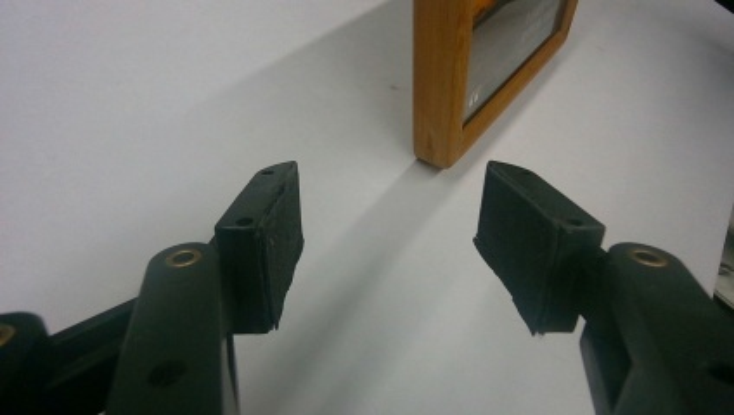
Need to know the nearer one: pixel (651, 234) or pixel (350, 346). pixel (350, 346)
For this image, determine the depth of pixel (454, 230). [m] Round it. 0.18m
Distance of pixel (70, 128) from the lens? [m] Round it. 0.15m
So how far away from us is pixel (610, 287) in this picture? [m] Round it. 0.07m
